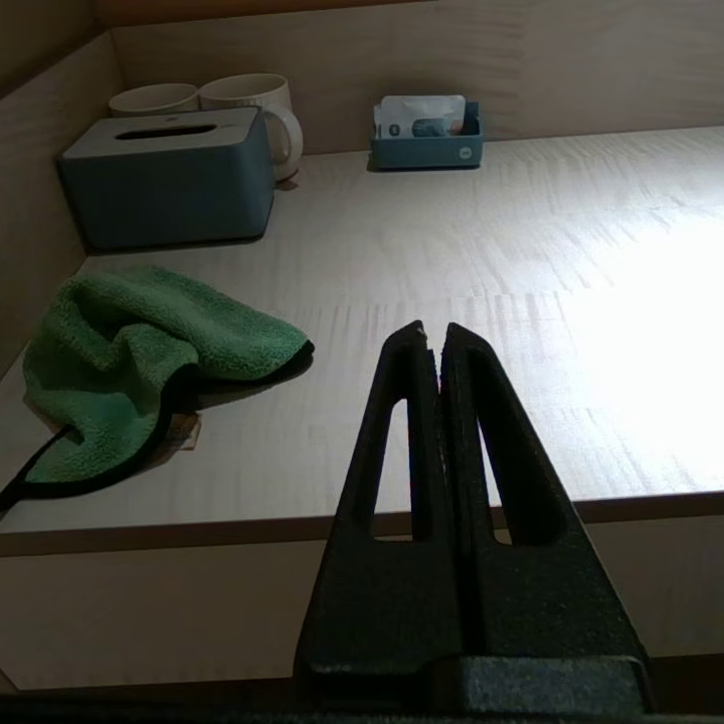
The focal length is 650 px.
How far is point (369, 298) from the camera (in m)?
0.50
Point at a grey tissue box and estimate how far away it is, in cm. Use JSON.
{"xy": [166, 174], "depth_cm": 54.5}
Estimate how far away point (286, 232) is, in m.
0.60
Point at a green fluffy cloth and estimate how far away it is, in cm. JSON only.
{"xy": [144, 338], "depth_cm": 39.2}
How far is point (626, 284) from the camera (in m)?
0.50
